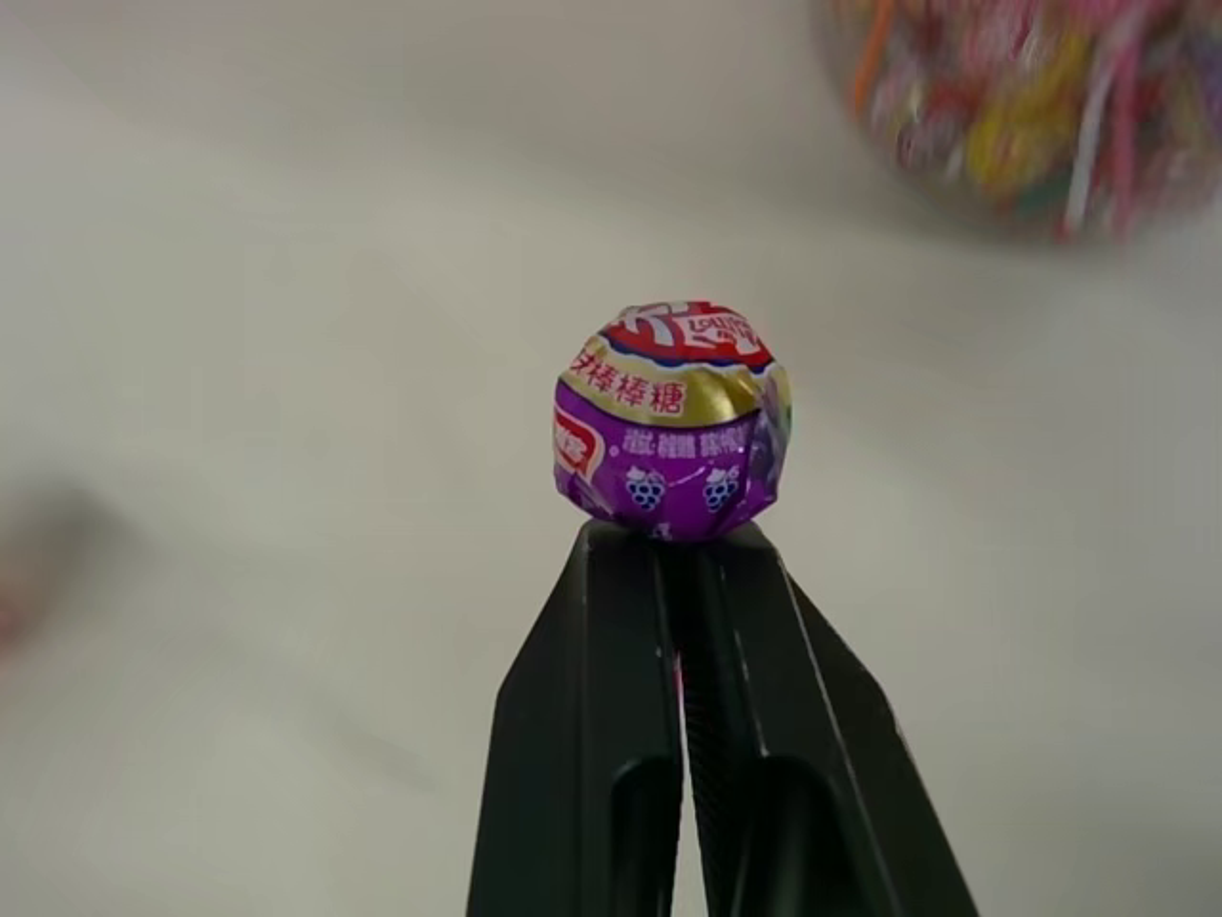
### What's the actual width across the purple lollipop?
Approximately 1.1 in

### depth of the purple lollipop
Approximately 3.1 in

